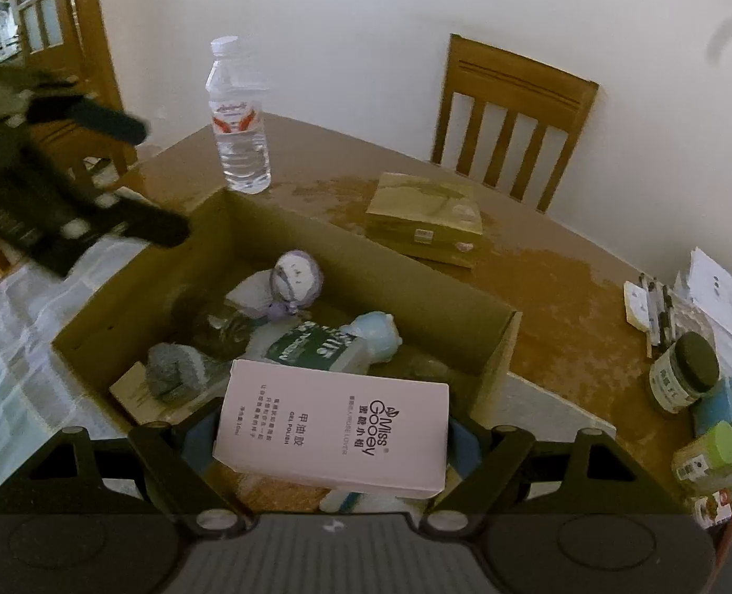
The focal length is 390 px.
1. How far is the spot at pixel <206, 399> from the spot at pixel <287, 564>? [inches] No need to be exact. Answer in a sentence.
They're about 10 inches apart.
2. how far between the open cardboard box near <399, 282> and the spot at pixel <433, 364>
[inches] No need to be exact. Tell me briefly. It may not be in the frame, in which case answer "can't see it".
About 3 inches apart.
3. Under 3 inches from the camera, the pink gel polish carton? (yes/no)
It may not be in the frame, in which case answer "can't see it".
no
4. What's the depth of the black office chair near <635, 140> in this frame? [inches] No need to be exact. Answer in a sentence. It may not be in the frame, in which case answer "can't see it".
can't see it
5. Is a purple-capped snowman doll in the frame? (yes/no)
yes
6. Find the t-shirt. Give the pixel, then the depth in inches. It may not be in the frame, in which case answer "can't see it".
can't see it
